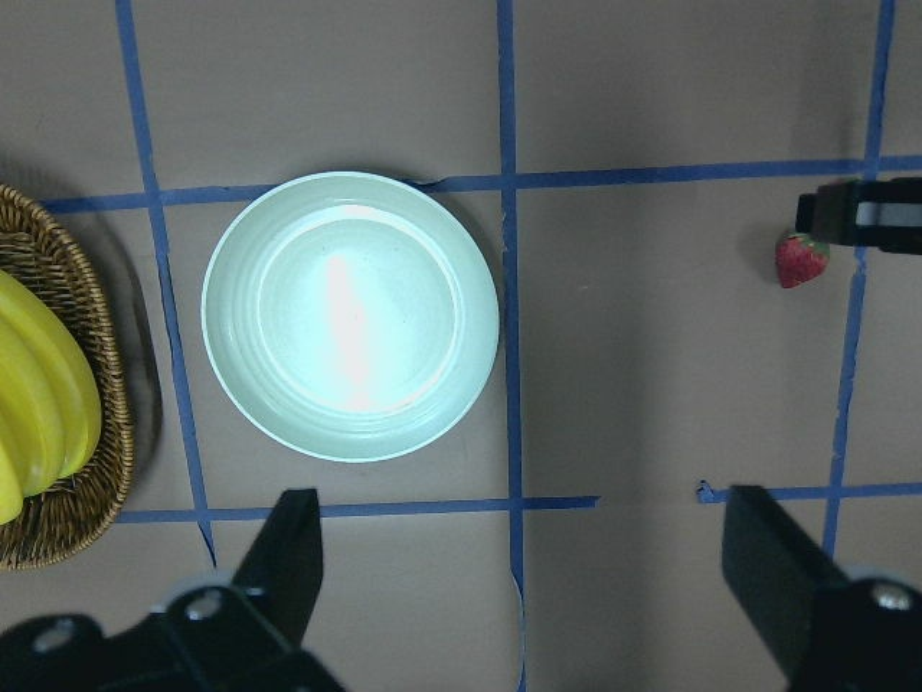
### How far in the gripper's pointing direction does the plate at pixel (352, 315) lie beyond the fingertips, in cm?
~30.8cm.

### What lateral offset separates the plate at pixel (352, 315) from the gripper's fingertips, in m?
Left by 0.101m.

